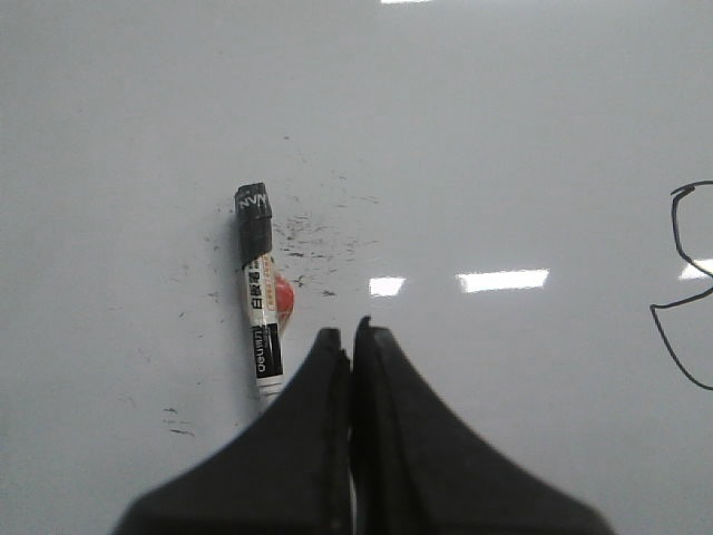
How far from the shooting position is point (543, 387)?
0.326m

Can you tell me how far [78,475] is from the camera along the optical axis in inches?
12.12

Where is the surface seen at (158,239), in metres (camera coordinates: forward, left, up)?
(0.329, 0.119, 0.002)

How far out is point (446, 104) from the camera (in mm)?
351

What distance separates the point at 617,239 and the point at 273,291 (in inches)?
8.44

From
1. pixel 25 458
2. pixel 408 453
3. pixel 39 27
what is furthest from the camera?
pixel 39 27

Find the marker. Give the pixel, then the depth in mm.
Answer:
[259,292], 301 mm

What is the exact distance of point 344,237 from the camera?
335 mm

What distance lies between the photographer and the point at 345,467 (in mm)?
76

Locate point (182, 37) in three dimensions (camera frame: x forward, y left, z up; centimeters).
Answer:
(34.9, 11.1, 13.0)

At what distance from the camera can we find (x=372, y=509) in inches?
3.37

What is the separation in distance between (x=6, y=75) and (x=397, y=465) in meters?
0.373

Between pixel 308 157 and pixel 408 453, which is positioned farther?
pixel 308 157

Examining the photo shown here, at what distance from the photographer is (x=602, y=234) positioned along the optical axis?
0.343 metres

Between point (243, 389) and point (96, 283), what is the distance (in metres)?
0.107

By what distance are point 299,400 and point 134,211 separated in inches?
10.88

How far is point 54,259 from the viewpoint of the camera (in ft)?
1.065

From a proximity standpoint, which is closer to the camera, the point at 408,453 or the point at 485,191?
the point at 408,453
